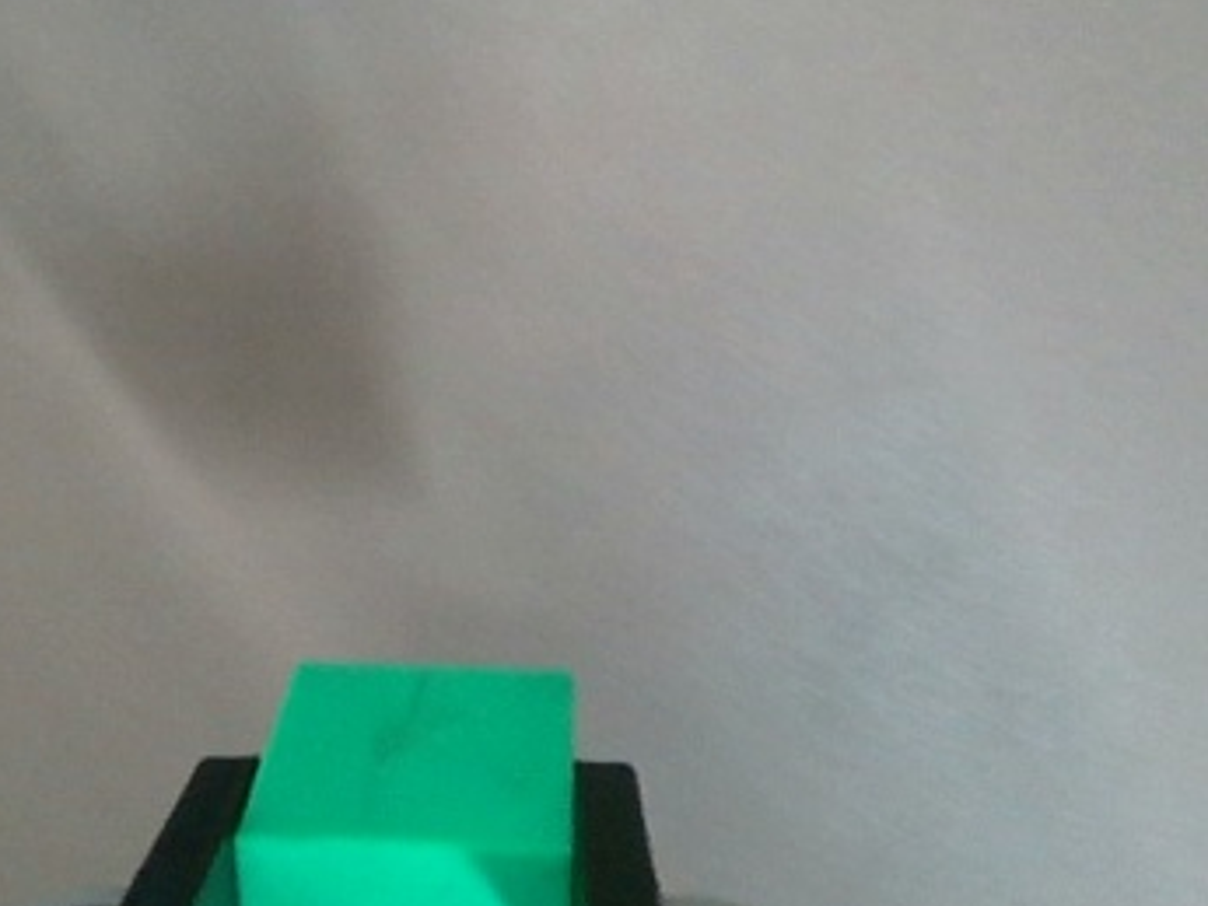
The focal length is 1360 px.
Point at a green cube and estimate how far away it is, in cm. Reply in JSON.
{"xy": [404, 841], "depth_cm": 13.5}
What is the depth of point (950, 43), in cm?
21.2
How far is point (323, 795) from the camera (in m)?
0.141
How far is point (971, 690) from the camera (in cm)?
25.1
